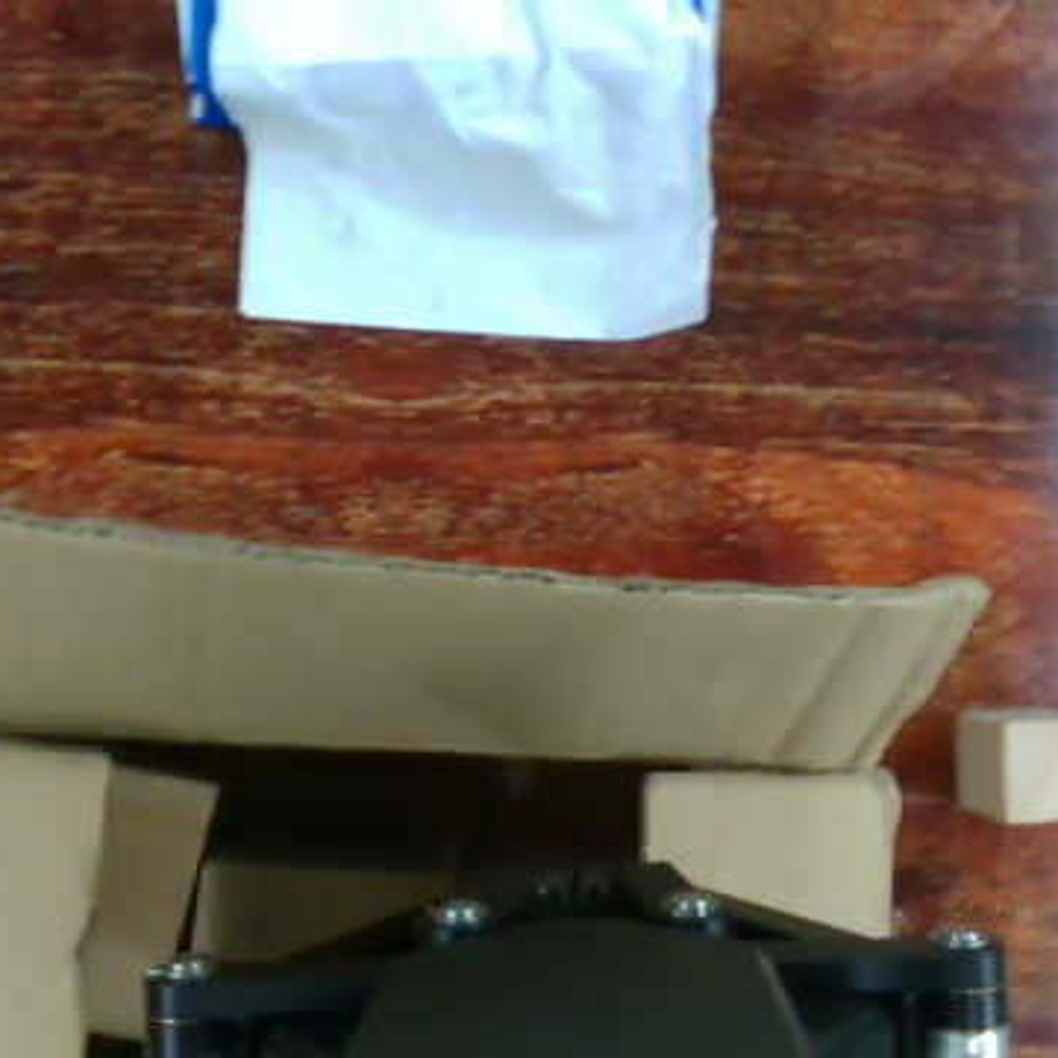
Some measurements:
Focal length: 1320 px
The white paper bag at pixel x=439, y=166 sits 37.3 centimetres from the camera.
